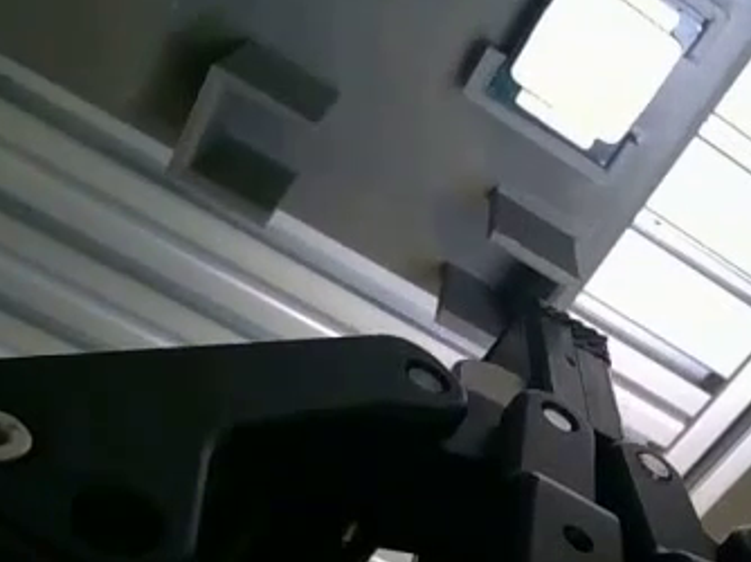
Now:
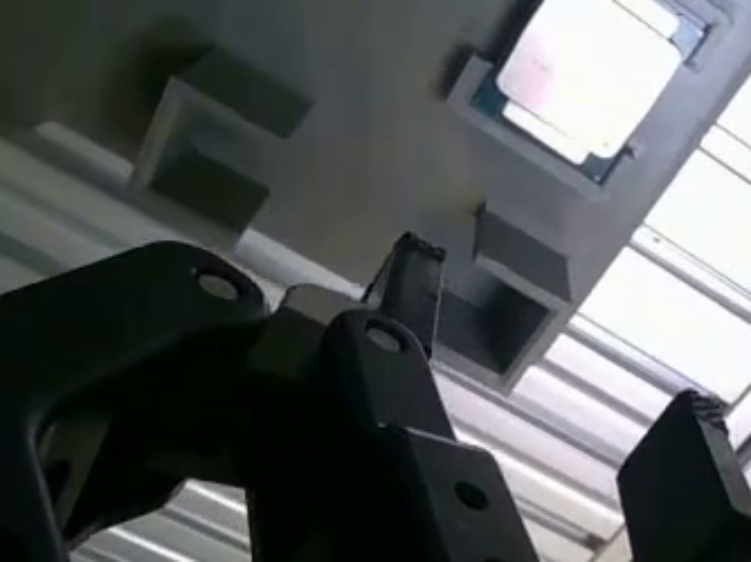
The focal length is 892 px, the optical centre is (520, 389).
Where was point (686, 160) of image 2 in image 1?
[686, 147]
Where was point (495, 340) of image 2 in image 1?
[508, 314]
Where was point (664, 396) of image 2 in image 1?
[664, 373]
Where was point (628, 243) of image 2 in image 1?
[631, 225]
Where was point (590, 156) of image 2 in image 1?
[596, 142]
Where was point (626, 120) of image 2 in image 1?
[630, 108]
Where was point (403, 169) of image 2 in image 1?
[421, 154]
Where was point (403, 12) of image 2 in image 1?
[424, 7]
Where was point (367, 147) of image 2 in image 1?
[388, 133]
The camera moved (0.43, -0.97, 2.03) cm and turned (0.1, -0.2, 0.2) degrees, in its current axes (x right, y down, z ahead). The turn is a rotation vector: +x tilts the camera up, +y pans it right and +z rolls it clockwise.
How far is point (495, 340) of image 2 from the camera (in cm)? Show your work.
In image 1: (508, 314)
Lens distortion: small
With the camera's turn undone = (508, 314) rotated by (-0.1, 0.2, -0.2) degrees = (511, 316)
Parallax in y = 316 - 340 = -24 px
Pixels from centre = 316 - 389 = -73 px
Depth = (focal length · move down - pixels from centre · move ahead) / parallax = (892 · (-0.97) - (-73) · 2.03) / (-24) = (-865.24 - (-148.19)) / (-24) = -717.05 / (-24) = 29.9 cm
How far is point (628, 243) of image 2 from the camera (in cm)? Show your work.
In image 1: (631, 225)
Lens distortion: small
With the camera's turn undone = (631, 225) rotated by (-0.1, 0.2, -0.2) degrees = (634, 226)
Parallax in y = 226 - 243 = -17 px
Pixels from centre = 226 - 389 = -163 px
Depth = (focal length · move down - pixels from centre · move ahead) / parallax = (892 · (-0.97) - (-163) · 2.03) / (-17) = (-865.24 - (-330.89)) / (-17) = -534.35 / (-17) = 31.4 cm
